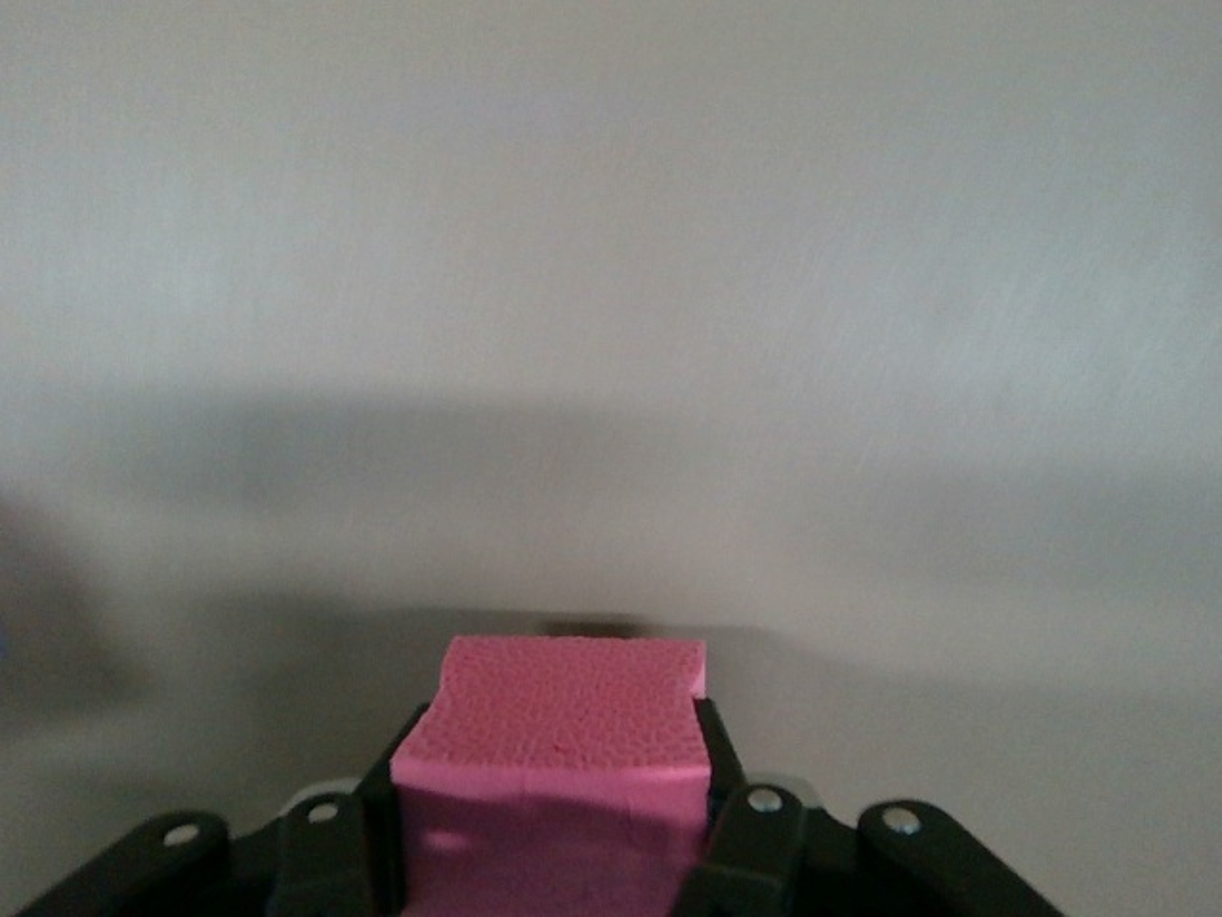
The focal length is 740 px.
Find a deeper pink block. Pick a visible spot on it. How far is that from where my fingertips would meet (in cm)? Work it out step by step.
Where the fingertips would meet: pixel (566, 730), depth ≈ 16.4 cm
Deeper pink block: pixel (548, 774), depth ≈ 12.0 cm
Forward = object depth - fingertip depth = 12.0 - 16.4 = -4.4 cm
Right of the fingertips ≈ 0.0 cm
Down from the fingertips ≈ -0.9 cm
Distance = √(forward² + right² + down²) = √((-4.4)² + 0.0² + (-0.9)²) = 4.5 cm
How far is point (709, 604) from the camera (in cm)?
20.0
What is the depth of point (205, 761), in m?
0.21
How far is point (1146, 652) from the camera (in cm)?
19.4
